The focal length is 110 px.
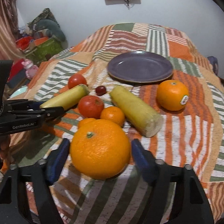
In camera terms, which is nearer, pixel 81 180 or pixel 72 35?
pixel 81 180

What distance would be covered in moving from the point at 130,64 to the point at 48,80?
0.28 metres

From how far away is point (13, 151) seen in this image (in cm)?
16.0

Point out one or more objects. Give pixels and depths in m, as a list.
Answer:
- patchwork cloth [189, 138]: 0.127 m

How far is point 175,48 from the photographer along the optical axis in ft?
1.17

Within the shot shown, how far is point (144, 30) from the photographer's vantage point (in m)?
0.45

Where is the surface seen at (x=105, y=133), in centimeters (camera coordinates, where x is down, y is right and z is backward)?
(2.0, -0.6, -9.8)

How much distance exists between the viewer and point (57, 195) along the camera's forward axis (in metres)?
0.09

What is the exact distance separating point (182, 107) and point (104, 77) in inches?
7.92

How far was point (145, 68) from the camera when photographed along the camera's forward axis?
27.0 centimetres

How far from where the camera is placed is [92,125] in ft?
0.35

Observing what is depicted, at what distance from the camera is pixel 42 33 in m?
0.96

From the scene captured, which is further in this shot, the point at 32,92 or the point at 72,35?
the point at 72,35

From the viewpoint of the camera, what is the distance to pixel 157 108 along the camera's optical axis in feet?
0.60

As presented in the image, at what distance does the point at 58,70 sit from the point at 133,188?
0.41m

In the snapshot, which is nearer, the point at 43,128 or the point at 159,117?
the point at 159,117

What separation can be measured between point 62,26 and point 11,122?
169.9 centimetres

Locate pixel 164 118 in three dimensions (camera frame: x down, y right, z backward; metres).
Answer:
(0.011, 0.090, -0.166)
